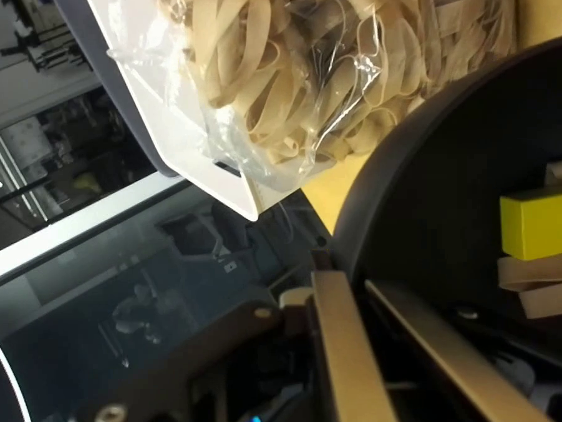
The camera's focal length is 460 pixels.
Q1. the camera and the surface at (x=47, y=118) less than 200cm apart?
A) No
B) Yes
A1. A

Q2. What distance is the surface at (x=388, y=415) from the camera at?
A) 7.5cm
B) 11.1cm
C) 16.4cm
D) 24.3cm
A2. A

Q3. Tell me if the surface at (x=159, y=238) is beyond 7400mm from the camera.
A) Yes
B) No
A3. B

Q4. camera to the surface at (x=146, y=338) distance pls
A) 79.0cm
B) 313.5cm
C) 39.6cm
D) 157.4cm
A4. B

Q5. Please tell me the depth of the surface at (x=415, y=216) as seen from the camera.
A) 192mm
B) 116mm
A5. A

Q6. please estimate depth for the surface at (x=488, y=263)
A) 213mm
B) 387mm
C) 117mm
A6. A

